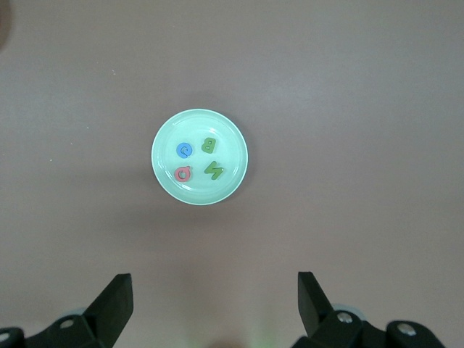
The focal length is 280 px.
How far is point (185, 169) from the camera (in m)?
0.595
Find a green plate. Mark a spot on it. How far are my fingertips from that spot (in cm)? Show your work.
Where the fingertips would meet: at (215, 277), depth ≈ 16.4 cm
Green plate: at (199, 151), depth ≈ 59.3 cm
Forward = object depth − fingertip depth = 59.3 − 16.4 = 42.9 cm
Right of the fingertips ≈ -6.2 cm
Down from the fingertips ≈ -10.9 cm
Straight-line distance = √(forward² + right² + down²) = √(42.9² + (-6.2)² + (-10.9)²) = 44.7 cm
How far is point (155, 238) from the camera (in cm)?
63.2
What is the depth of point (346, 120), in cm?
57.6
